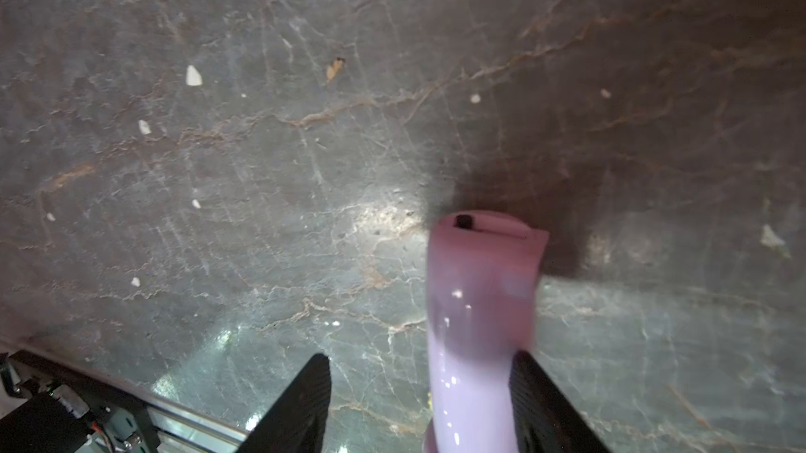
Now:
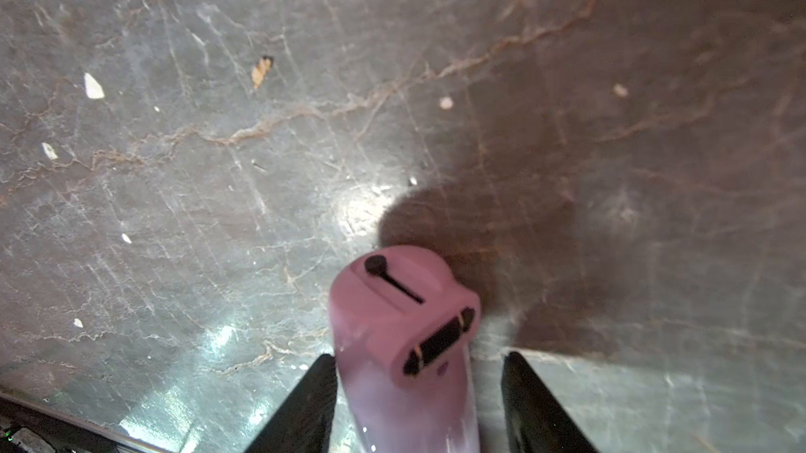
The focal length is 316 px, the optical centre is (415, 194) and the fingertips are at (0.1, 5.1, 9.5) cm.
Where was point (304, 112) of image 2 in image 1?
[363, 102]
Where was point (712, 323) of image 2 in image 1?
[677, 282]
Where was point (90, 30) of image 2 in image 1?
[201, 32]
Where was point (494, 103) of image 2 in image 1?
[511, 99]
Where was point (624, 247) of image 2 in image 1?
[608, 216]
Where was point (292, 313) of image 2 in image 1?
[332, 273]
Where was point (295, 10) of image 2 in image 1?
[366, 25]
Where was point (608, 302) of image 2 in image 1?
[596, 264]
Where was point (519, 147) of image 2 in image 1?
[529, 134]
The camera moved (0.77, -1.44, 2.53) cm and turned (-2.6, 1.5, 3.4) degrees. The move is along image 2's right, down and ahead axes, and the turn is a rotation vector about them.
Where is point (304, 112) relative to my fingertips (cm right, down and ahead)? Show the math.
Same point in image 1: (363, 102)
Lens distortion: small
With the camera's turn undone = (363, 102) rotated by (2.6, -1.5, -3.4) degrees = (348, 89)
Disparity in x = 348 - 304 = 44 px
Pixels from centre = 348 - 415 = -67 px
Depth = (focal length * move right - pixels from centre * move ahead) / disparity = (316 * 0.77 - (-67) * 2.53) / 44 = (243.32 - (-169.51)) / 44 = 412.83 / 44 = 9.4 cm
Right of the camera = (x - centre x) * depth / focal length = (304 - 415) * 9.4 / 316 = -3.3 cm
Down from the camera = (y - centre y) * depth / focal length = (112 - 194) * 9.4 / 316 = -2.4 cm
Offset = (right, down, depth) - fingertips = (-3.3, -2.4, 9.4) - (0.1, 5.1, 9.5) = (-3.4, -7.5, -0.1) cm
Would closing now pinch that exact spot? no
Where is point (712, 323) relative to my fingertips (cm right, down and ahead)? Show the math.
Same point in image 1: (677, 282)
Lens distortion: small
With the camera's turn undone = (677, 282) rotated by (2.6, -1.5, -3.4) degrees = (665, 250)
Disparity in y = 250 - 323 = -73 px
Pixels from centre = 250 - 194 = 56 px
Depth = (focal length * move down - pixels from centre * move ahead) / disparity = (316 * (-1.44) - 56 * 2.53) / (-73) = (-455.04 - 141.68) / (-73) = -596.72 / (-73) = 8.2 cm
Right of the camera ~ 7.7 cm
Down from the camera ~ 3.1 cm
Offset = (right, down, depth) - fingertips = (7.7, 3.1, 8.2) - (0.1, 5.1, 9.5) = (7.6, -2.0, -1.3) cm
Would closing now pinch that exact spot? no
